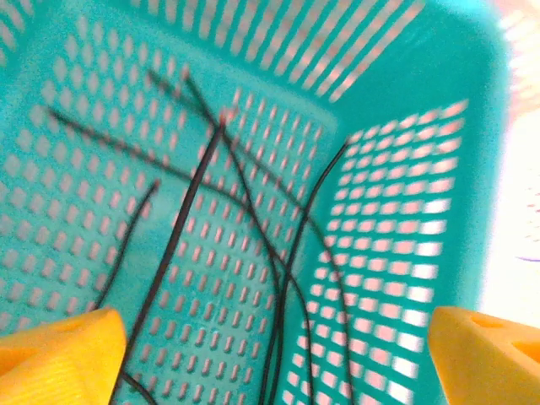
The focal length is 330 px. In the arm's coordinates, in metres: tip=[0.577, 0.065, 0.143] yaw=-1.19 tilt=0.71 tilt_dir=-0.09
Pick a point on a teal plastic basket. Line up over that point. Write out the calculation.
Teal plastic basket: at (422, 67)
Going straight down, the gripper lands at: (207, 290)
Offset right in the picture: about 0.101 m
Offset up in the picture: about 0.120 m
Picture right, in the arm's axes = (cos(yaw), sin(yaw)) = (cos(-1.19), sin(-1.19)) = (0.372, -0.928)
Picture up, in the arm's axes = (-sin(yaw), cos(yaw)) = (0.928, 0.372)
Move = offset right * picture right + offset up * picture up = 0.101 * (0.372, -0.928) + 0.120 * (0.928, 0.372) = (0.149, -0.049) m
Target = tip + move = (0.577, 0.065) + (0.149, -0.049) = (0.726, 0.016) m
Length of the move = sqrt(0.149^2 + (-0.049)^2) = 0.157 m
Lined up before the move (within 0.02 m)? 0.157 >= 0.02, so no
